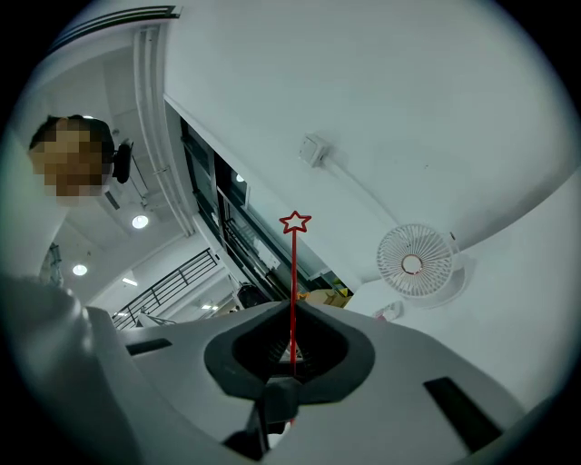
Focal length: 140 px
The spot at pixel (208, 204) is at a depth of 3.40 metres.
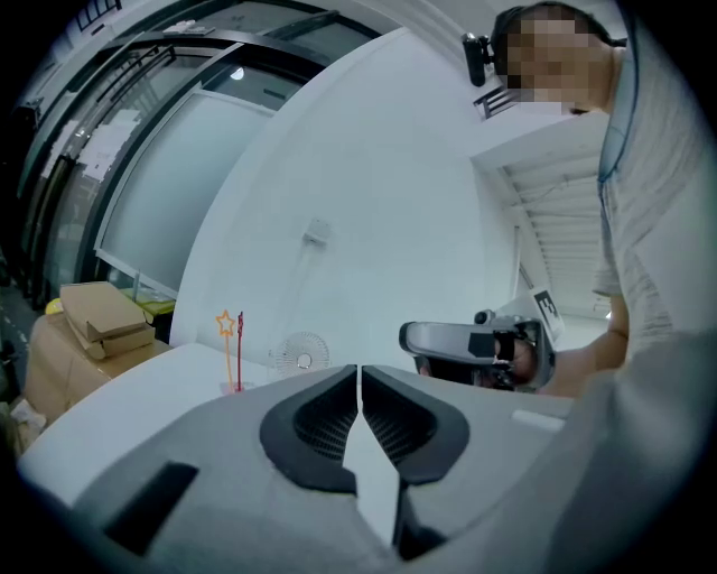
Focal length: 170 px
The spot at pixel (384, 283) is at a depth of 0.72 metres.
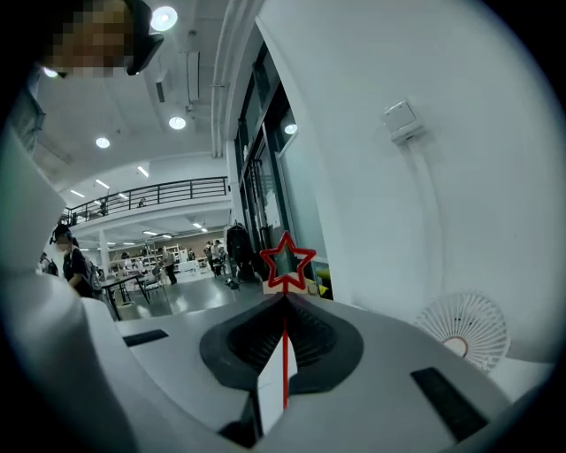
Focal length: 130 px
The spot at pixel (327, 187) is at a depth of 0.47 metres.
